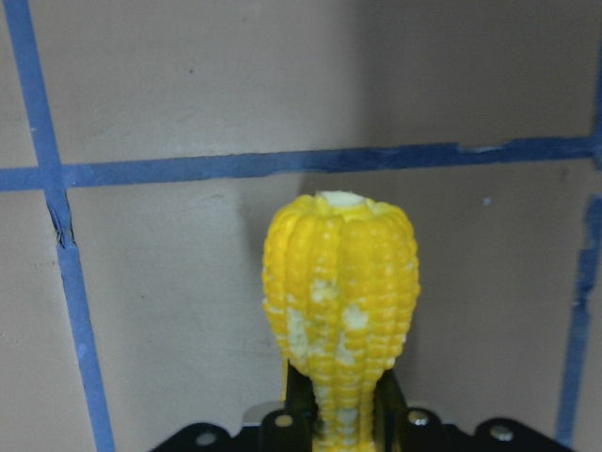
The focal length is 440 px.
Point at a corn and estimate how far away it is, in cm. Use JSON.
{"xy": [341, 289], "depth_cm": 13.6}
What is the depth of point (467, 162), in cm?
19.1
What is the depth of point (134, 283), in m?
0.208
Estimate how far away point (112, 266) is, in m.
0.206
